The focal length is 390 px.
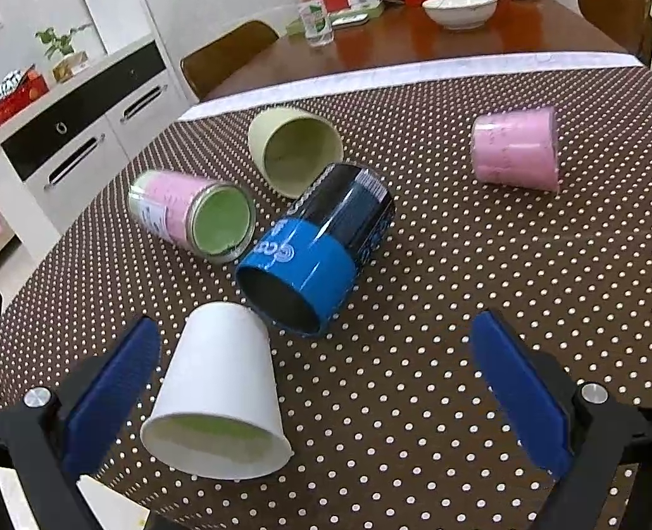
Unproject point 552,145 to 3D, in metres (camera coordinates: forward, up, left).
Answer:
(0.243, 0.081, -0.169)

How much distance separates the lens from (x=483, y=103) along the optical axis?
0.409 meters

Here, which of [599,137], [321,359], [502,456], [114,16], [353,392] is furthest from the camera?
[114,16]

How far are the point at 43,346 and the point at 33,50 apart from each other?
1.562 metres

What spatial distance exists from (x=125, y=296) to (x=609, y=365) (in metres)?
0.391

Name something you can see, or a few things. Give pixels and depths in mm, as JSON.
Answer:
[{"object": "dotted tablecloth", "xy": [534, 320], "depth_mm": 215}, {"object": "pink cup", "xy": [516, 153], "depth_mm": 261}, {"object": "pink-labelled jar", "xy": [193, 214], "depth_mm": 298}, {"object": "white paper cup", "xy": [219, 401], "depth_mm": 164}, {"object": "blue-and-black can", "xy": [321, 243], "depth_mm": 233}, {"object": "pale green cup", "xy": [294, 149], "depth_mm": 368}]

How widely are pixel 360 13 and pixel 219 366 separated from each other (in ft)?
3.543

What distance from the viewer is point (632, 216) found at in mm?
235

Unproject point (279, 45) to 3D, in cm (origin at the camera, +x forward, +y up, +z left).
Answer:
(93.4, 58.9, 12.6)

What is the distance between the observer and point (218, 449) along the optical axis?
20.8 cm

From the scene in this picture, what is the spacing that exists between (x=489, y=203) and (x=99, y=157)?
1383mm

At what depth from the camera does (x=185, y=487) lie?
19.7 cm

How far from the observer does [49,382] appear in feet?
0.920

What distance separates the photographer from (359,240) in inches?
9.83

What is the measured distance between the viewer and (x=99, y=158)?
4.038 ft

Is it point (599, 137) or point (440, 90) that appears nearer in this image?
point (599, 137)

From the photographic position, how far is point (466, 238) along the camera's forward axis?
10.99 inches

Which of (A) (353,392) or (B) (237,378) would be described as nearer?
(B) (237,378)
